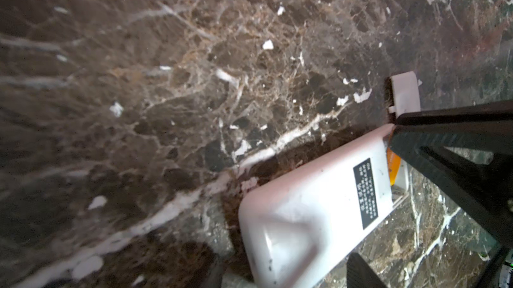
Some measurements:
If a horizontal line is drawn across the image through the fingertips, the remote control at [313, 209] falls above it.
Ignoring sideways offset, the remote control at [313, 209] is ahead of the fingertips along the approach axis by 18 millimetres.
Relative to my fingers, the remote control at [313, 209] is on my right.
